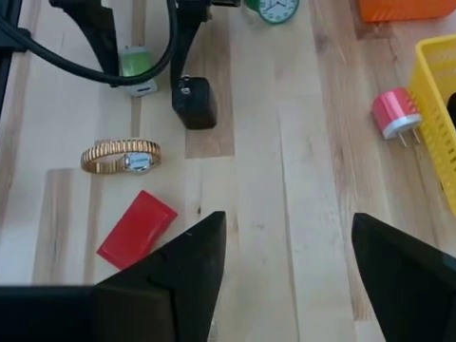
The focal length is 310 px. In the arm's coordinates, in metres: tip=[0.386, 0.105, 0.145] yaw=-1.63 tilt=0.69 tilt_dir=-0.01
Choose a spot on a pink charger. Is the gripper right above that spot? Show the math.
Pink charger: pixel (393, 112)
Spot straight below the gripper: (281, 256)
Error right in the picture ≈ 0.096 m
Error up in the picture ≈ 0.116 m
Picture right, in the arm's axes = (cos(yaw), sin(yaw)) = (cos(-1.63), sin(-1.63)) = (-0.059, -0.998)
Picture up, in the arm's axes = (-sin(yaw), cos(yaw)) = (0.998, -0.059)
Move = error right * picture right + error up * picture up = 0.096 * (-0.059, -0.998) + 0.116 * (0.998, -0.059) = (0.110, -0.103) m
New position = tip + move = (0.386, 0.105) + (0.110, -0.103) = (0.496, 0.002) m
Length of the move = sqrt(0.110^2 + (-0.103)^2) = 0.151 m
Lined up (within 0.02 m)? 0.151 >= 0.02, so no
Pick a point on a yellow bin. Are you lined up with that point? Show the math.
Yellow bin: pixel (431, 142)
Spot straight below the gripper: (281, 256)
Error right in the picture ≈ 0.131 m
Error up in the picture ≈ 0.094 m
Picture right, in the arm's axes = (cos(yaw), sin(yaw)) = (cos(-1.63), sin(-1.63)) = (-0.059, -0.998)
Picture up, in the arm's axes = (-sin(yaw), cos(yaw)) = (0.998, -0.059)
Move = error right * picture right + error up * picture up = 0.131 * (-0.059, -0.998) + 0.094 * (0.998, -0.059) = (0.086, -0.136) m
New position = tip + move = (0.386, 0.105) + (0.086, -0.136) = (0.472, -0.031) m
Length of the move = sqrt(0.086^2 + (-0.136)^2) = 0.161 m
Lined up (within 0.02 m)? 0.161 >= 0.02, so no
